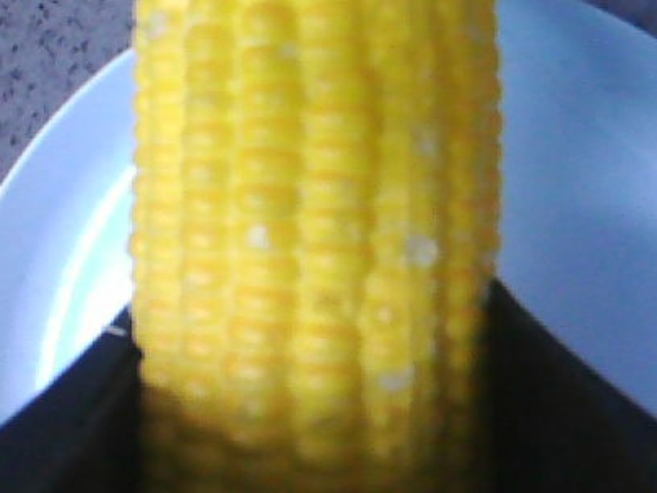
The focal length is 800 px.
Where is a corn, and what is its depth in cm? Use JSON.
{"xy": [314, 238], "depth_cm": 8.8}
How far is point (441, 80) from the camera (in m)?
0.096
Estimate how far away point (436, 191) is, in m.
0.093
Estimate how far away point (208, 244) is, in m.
0.090
